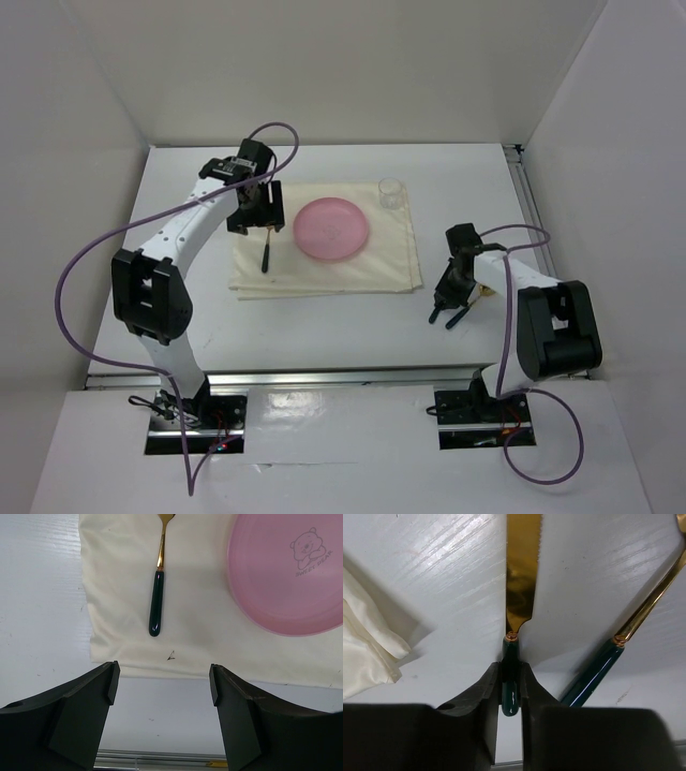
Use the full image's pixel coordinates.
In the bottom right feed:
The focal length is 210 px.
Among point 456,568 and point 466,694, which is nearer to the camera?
point 466,694

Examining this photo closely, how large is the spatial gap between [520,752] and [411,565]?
0.723ft

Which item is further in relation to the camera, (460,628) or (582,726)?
(460,628)

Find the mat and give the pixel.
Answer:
(364, 653)

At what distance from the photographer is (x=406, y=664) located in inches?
6.57

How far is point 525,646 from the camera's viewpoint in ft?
0.453

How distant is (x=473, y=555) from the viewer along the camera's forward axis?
4.15 inches

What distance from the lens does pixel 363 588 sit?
4.84 inches

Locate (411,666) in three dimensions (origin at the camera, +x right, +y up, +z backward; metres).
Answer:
(-0.086, -0.021, -0.167)

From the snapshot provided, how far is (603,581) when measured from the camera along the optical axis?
10.5 cm

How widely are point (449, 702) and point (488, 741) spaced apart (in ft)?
0.071

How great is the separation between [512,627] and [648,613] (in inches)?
2.94

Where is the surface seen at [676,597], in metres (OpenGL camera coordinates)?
(0.079, 0.022, -0.105)

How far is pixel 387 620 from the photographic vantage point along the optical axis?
13.9 centimetres

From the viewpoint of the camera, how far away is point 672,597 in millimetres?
106

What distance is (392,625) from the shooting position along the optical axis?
0.142m

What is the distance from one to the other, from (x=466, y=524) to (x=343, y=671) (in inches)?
6.23

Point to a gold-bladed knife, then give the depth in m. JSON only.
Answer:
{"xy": [523, 573], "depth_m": 0.107}
